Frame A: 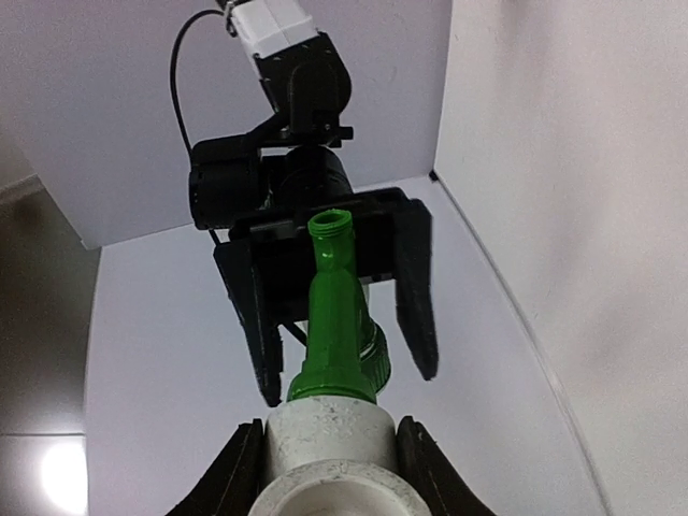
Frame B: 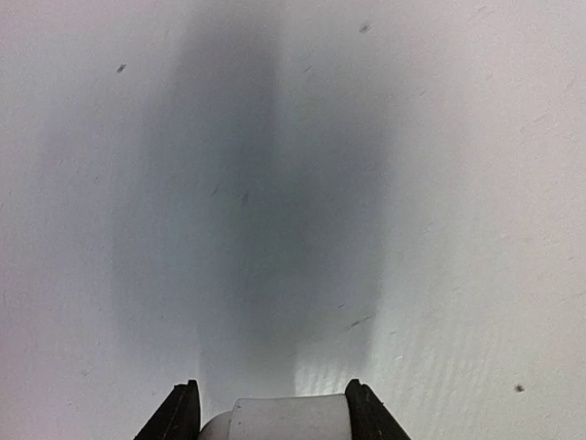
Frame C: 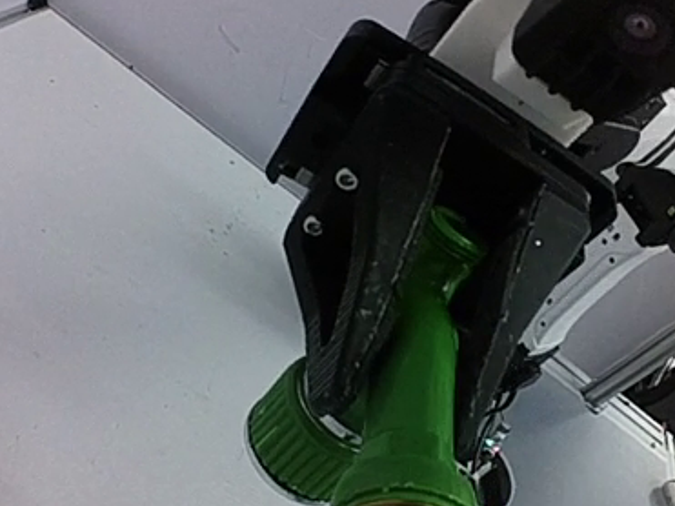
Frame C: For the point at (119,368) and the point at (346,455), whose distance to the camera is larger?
point at (119,368)

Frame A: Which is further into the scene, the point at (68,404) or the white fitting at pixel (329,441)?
point at (68,404)

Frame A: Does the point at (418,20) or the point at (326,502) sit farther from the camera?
point at (418,20)

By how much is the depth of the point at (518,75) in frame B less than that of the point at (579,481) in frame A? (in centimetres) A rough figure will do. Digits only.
33

